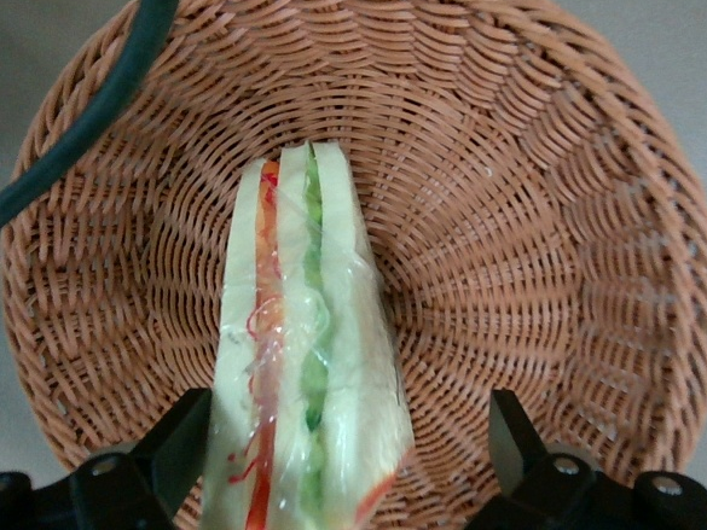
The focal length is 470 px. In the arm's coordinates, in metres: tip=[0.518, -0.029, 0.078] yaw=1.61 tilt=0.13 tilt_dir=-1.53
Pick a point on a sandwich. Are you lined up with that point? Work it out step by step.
Sandwich: at (308, 373)
Going straight down, the gripper lands at: (355, 396)
Offset right in the picture ≈ -0.009 m
Offset up in the picture ≈ 0.016 m
Picture right, in the arm's axes = (cos(yaw), sin(yaw)) = (cos(1.61), sin(1.61)) = (-0.039, 0.999)
Picture up, in the arm's axes = (-sin(yaw), cos(yaw)) = (-0.999, -0.039)
Move = offset right × picture right + offset up × picture up = -0.009 × (-0.039, 0.999) + 0.016 × (-0.999, -0.039) = (-0.016, -0.010) m
New position = tip + move = (0.518, -0.029) + (-0.016, -0.010) = (0.502, -0.039) m
Length of the move = √((-0.016)² + (-0.010)²) = 0.019 m
Lined up (within 0.02 m)? 0.019 < 0.02, so yes
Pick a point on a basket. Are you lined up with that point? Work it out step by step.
Basket: at (567, 254)
Going straight down, the gripper lands at: (355, 396)
Offset right in the picture ≈ 0.085 m
Offset up in the picture ≈ 0.039 m
Picture right, in the arm's axes = (cos(yaw), sin(yaw)) = (cos(1.61), sin(1.61)) = (-0.039, 0.999)
Picture up, in the arm's axes = (-sin(yaw), cos(yaw)) = (-0.999, -0.039)
Move = offset right × picture right + offset up × picture up = 0.085 × (-0.039, 0.999) + 0.039 × (-0.999, -0.039) = (-0.042, 0.083) m
New position = tip + move = (0.518, -0.029) + (-0.042, 0.083) = (0.476, 0.054) m
Length of the move = √((-0.042)² + 0.083²) = 0.093 m
Lined up (within 0.02 m)? 0.093 ≥ 0.02, so no
